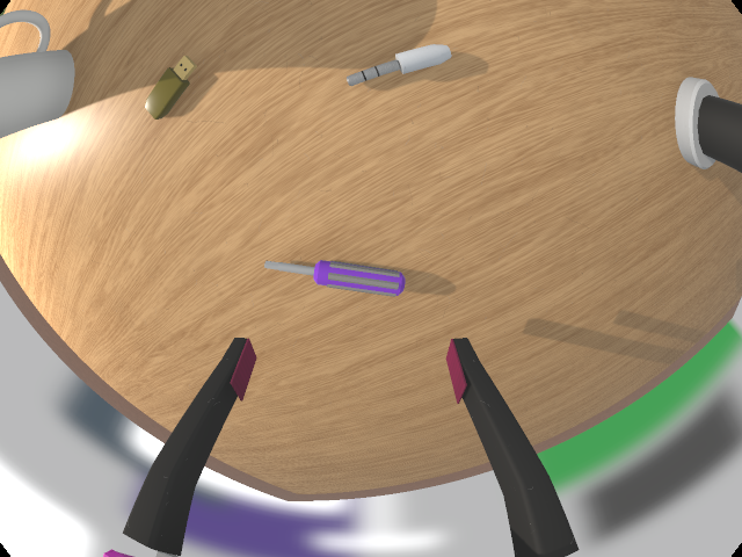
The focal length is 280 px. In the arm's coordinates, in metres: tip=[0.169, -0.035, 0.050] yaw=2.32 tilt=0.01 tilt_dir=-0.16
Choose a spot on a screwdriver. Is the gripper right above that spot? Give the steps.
Screwdriver: pixel (348, 276)
Spot straight below the gripper: (353, 283)
Gap right in the image ≈ -0.003 m
Gap up in the image ≈ 0.006 m
Image right, in the arm's axes = (cos(yaw), sin(yaw)) = (cos(2.32), sin(2.32)) = (-0.681, 0.732)
Image up, in the arm's axes = (-sin(yaw), cos(yaw)) = (-0.732, -0.681)
Move = gap right × image right + gap up × image up = -0.003 × (-0.681, 0.732) + 0.006 × (-0.732, -0.681) = (-0.002, -0.006) m
Goal = tip + move = (0.169, -0.035) + (-0.002, -0.006) = (0.167, -0.041) m
Distance to move = √((-0.002)² + (-0.006)²) = 0.006 m
Lined up (within 0.02 m)? 0.006 < 0.02, so yes
